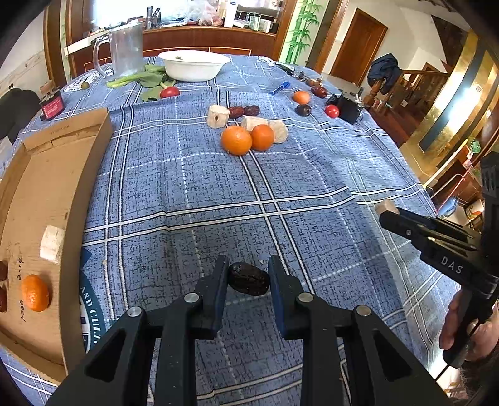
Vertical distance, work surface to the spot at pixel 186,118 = 0 mm.
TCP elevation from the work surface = 25 mm.
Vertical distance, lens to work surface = 152 mm.
